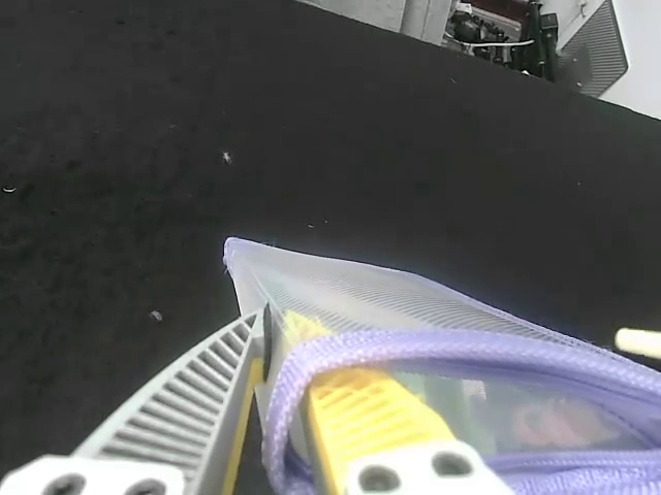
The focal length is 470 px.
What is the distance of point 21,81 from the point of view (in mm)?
349

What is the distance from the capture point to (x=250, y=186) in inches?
13.34

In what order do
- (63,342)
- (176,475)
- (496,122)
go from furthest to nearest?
(496,122)
(63,342)
(176,475)

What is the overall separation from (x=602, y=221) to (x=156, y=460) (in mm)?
405

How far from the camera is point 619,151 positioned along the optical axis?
0.425 m

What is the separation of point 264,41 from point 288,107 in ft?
0.239

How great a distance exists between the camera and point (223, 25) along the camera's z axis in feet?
1.332

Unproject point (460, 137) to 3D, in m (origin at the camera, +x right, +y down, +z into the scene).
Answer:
(0.119, -0.087, 0.396)

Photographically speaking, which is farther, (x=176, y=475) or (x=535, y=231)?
(x=535, y=231)

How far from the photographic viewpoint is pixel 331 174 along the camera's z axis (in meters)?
0.356

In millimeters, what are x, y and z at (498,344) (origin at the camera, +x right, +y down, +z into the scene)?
(42, 24, 110)

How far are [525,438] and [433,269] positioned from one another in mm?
199

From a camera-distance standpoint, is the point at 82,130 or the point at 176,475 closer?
the point at 176,475

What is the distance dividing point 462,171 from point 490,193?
28 mm

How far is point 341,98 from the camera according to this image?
1.284 feet

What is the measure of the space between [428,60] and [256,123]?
178 mm

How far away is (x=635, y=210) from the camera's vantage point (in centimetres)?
39.8

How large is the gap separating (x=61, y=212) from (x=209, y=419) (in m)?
0.267

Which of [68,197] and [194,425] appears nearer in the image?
[194,425]

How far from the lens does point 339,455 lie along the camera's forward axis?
0.080 m

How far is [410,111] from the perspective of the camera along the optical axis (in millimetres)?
399

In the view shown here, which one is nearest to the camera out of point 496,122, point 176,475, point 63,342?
point 176,475

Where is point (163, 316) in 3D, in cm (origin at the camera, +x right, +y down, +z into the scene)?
(-9.5, 4.6, 28.8)
